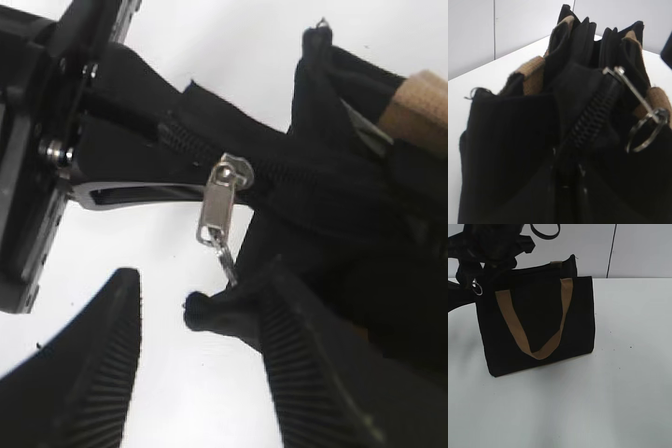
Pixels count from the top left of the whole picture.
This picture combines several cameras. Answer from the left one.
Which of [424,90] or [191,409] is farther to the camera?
[191,409]

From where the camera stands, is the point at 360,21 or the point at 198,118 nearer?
the point at 198,118

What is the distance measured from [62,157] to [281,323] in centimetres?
8.6

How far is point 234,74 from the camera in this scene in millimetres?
351

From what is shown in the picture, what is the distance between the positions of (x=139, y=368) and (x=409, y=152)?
0.838 feet

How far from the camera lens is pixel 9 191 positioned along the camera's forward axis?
0.433ft

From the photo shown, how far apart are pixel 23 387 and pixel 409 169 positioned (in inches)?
5.26

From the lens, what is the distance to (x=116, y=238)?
1.155 feet

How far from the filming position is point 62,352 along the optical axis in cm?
7.9

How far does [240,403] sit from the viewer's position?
324 millimetres

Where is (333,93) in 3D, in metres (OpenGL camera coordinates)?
(0.038, 0.046, -0.161)

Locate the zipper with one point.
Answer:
[220, 201]

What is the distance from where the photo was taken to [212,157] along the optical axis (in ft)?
0.444

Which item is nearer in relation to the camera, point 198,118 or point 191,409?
point 198,118

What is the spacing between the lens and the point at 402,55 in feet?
1.066

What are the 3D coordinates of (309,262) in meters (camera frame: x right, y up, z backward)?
(0.029, -0.013, -0.157)

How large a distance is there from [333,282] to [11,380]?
0.111m

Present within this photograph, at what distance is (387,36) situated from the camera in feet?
1.076
